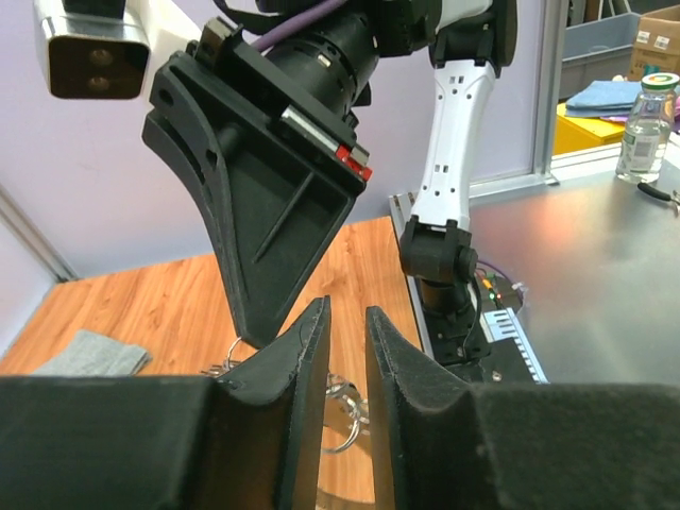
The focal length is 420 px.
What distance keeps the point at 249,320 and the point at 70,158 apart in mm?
775

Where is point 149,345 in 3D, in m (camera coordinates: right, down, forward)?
(-0.316, 0.139, 0.661)

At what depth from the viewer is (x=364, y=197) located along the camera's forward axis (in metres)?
0.843

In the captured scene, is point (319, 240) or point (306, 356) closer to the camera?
point (306, 356)

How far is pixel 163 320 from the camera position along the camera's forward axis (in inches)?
27.57

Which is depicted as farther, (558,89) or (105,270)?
(105,270)

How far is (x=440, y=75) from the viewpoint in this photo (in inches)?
18.93

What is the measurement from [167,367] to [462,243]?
462mm

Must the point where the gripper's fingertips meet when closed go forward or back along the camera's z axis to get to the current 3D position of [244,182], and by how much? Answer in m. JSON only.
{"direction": "forward", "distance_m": 0.033}

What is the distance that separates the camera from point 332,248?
2.481 ft

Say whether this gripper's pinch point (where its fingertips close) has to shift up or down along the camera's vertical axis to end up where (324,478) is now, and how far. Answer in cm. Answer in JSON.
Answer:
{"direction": "down", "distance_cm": 22.0}

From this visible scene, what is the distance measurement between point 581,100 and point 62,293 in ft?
4.593

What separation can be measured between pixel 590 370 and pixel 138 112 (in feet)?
2.564

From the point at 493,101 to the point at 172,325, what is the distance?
2.194 feet

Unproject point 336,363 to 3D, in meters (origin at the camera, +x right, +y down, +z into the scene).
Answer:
(-0.014, 0.142, 0.561)

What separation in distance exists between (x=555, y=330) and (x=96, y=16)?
55.1 cm

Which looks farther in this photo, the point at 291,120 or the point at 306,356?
the point at 291,120

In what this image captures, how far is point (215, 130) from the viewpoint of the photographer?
0.179 m

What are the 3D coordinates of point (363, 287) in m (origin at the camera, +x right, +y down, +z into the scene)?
(0.027, 0.045, 0.663)

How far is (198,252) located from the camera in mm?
897

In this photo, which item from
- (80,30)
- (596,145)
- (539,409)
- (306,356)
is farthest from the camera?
(596,145)

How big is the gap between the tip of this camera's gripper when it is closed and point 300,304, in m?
0.522

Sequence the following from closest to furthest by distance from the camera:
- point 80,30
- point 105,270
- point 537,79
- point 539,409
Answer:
point 539,409 → point 80,30 → point 537,79 → point 105,270

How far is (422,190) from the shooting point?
49.8cm

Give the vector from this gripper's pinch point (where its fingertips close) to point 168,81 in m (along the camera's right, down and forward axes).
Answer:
(-0.072, -0.091, 0.020)

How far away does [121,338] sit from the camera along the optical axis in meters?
0.686

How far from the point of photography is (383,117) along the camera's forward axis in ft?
2.442
